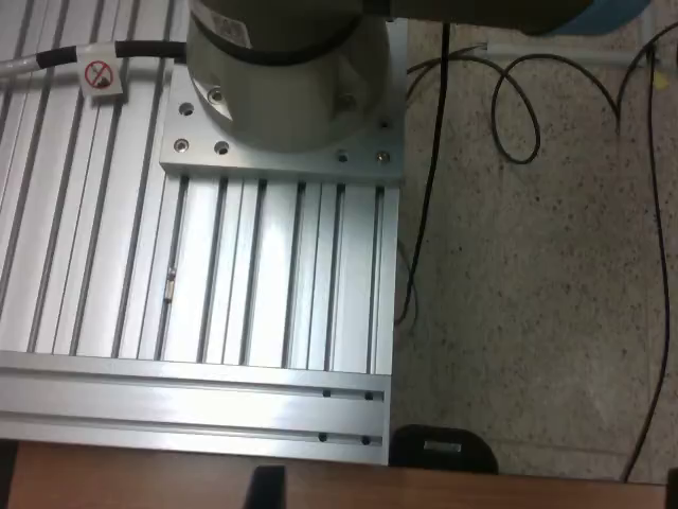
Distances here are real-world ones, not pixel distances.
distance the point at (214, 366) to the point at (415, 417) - 0.8 metres
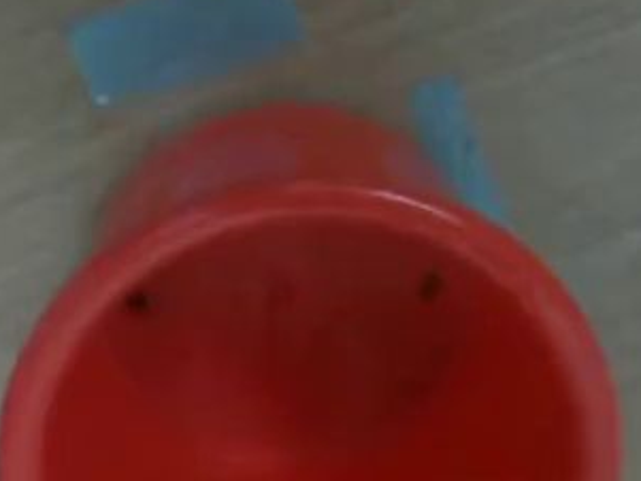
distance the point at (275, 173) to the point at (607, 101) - 0.1 metres
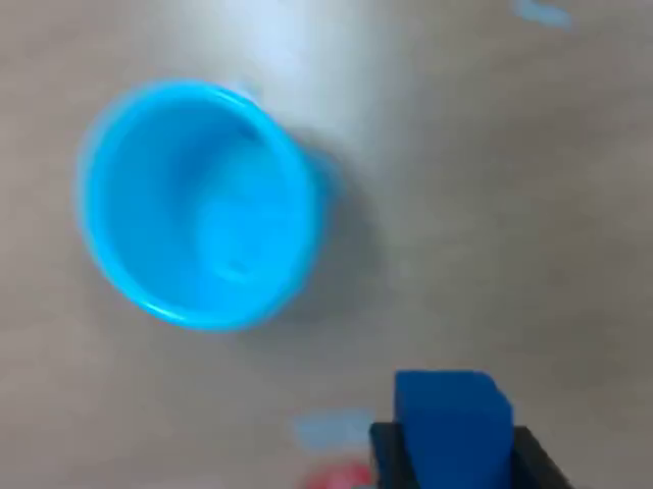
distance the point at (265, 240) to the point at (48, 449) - 0.2 metres
